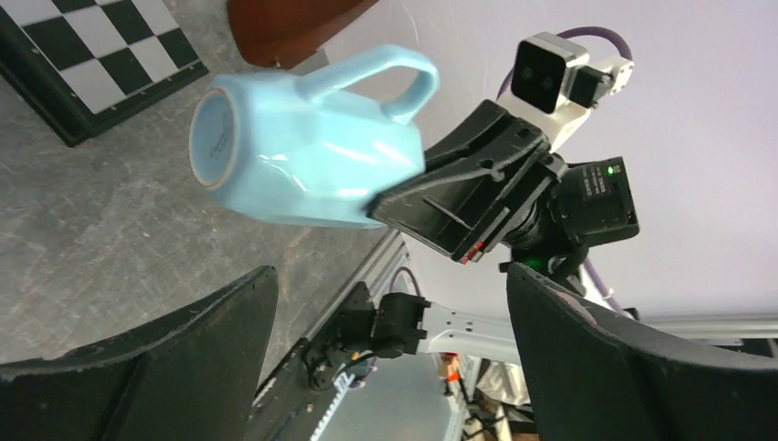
Would the hand remain short of the light blue cup at (301, 147) following a 0.086 m forward move along its axis?
=> No.
Would the hand remain short of the checkerboard at (112, 45) following a 0.2 m forward move along its axis?
=> Yes.
Can you confirm the jaws are lined up with the light blue cup at (301, 147) to within 0.018 m?
=> No.
The checkerboard at (112, 45), left of the hand or right of it? Use a full sentence.
=> Horizontally, the checkerboard at (112, 45) is offset from the gripper to the left.
